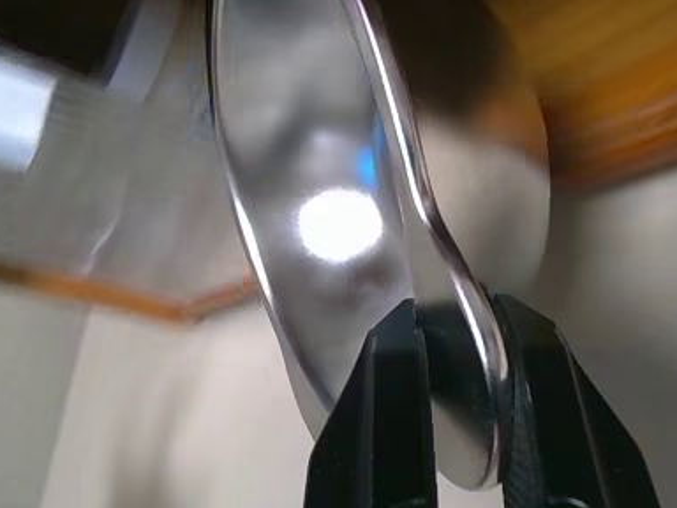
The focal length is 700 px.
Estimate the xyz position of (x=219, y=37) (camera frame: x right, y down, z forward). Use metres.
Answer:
(-0.030, -0.056, 0.185)

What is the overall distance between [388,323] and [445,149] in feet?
0.081

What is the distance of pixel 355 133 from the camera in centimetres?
19.5

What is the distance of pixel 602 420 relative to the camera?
76 mm

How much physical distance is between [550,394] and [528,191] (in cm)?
4.0

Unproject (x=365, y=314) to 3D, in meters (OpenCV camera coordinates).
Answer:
(0.008, 0.017, 0.191)

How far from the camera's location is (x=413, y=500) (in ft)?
0.231

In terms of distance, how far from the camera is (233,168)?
0.209 metres

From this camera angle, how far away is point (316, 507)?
7.1 cm

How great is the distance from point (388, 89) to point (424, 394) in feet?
0.124

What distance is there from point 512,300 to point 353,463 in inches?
1.33

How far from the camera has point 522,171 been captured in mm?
108

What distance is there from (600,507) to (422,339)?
3.2 centimetres

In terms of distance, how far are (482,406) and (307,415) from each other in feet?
0.388

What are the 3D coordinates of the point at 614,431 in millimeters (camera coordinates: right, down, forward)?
(31, 20, 75)

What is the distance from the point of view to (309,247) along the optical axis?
0.207 m

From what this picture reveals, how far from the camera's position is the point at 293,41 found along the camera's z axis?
0.598ft

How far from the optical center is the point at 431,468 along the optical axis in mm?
73
